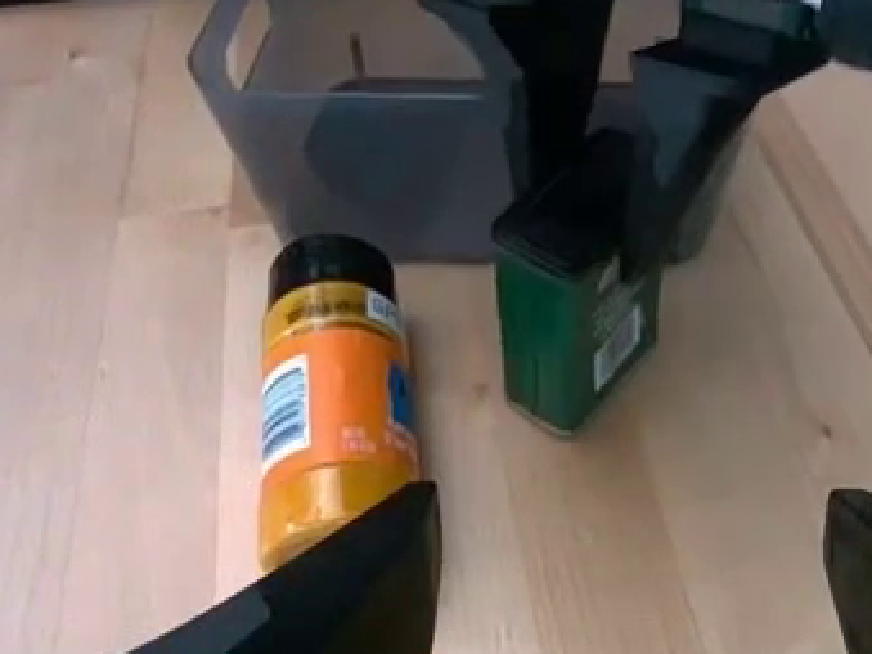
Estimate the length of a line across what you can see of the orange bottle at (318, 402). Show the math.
Real span ≈ 4.5 cm
Edge pixels: (263, 402), (415, 402)
Span in pixels = 415 − 263 = 152 px
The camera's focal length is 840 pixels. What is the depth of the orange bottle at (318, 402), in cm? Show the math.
Distance from the camera = focal length × real span ÷ span in pixels = 840 × 4.5 ÷ 152 = 24.9 cm
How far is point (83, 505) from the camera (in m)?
0.277
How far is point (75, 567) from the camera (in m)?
0.264
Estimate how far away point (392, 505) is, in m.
0.097
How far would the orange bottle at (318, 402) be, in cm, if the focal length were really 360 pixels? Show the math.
Distance from the camera = focal length × real span ÷ span in pixels = 360 × 4.5 ÷ 152 = 10.7 cm
